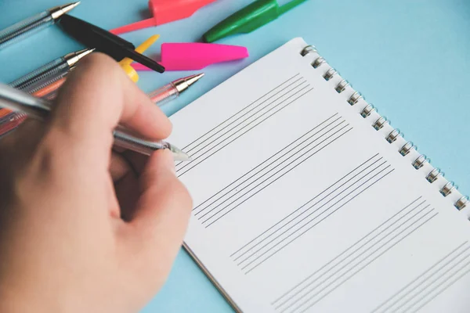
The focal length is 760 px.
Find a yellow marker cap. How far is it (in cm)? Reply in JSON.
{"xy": [129, 61], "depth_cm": 35.9}
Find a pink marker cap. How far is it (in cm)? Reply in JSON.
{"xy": [196, 55], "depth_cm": 36.5}
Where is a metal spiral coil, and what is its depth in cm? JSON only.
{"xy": [392, 133], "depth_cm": 35.8}
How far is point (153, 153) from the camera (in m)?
0.30
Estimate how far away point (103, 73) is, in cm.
27.4
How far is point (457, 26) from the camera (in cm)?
38.7
